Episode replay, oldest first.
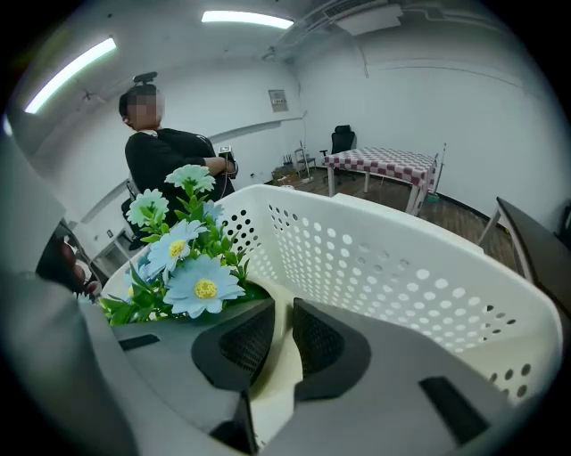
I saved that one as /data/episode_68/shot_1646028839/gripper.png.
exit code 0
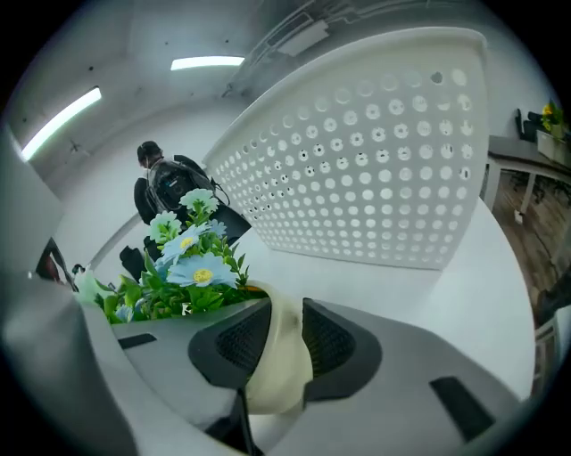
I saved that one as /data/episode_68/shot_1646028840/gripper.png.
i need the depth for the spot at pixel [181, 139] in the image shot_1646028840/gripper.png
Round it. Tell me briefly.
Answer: Its depth is about 2.0 metres.
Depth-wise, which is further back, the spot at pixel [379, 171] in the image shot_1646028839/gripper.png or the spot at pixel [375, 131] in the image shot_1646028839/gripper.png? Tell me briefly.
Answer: The spot at pixel [375, 131] in the image shot_1646028839/gripper.png, it's more distant.
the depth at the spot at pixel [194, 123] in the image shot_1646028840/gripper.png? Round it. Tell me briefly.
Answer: Roughly 2.1 metres from the viewpoint.
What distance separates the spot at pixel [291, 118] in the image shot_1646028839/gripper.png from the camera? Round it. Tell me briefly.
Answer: 2.7 metres, roughly.
